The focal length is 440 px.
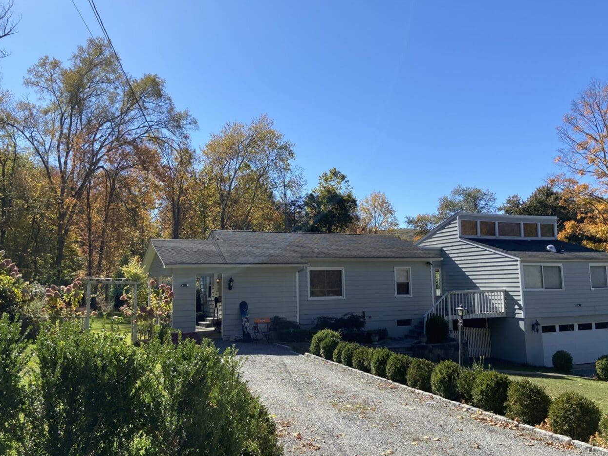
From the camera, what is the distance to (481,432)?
5.79 meters

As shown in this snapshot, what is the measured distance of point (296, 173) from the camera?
1464 inches

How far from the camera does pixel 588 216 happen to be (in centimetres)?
2616

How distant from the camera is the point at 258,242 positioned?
57.6ft

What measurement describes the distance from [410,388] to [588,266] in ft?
47.5

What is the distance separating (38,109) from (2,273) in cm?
1921

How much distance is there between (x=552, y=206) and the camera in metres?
31.9

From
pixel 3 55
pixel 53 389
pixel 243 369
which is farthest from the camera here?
pixel 3 55

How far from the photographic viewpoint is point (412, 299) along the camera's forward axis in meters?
17.9

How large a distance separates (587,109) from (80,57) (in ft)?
101

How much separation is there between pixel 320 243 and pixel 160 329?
8520 millimetres

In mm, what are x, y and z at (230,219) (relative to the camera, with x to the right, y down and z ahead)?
(-6023, -684, 35996)

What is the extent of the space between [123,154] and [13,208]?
7044mm

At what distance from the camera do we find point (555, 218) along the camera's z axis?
70.6 ft

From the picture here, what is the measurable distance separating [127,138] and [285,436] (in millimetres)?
26382

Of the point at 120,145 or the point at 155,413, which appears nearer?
the point at 155,413

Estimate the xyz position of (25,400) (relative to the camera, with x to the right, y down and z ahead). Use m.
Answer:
(-1.88, 1.16, 2.98)

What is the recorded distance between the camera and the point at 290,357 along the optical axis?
38.5 ft

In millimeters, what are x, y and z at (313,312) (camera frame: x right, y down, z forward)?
(338, 3140, 16204)

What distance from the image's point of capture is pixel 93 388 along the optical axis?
9.92ft

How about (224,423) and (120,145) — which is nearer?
(224,423)

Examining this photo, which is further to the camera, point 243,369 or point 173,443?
point 243,369

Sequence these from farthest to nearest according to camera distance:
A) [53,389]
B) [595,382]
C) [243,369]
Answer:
[595,382], [243,369], [53,389]
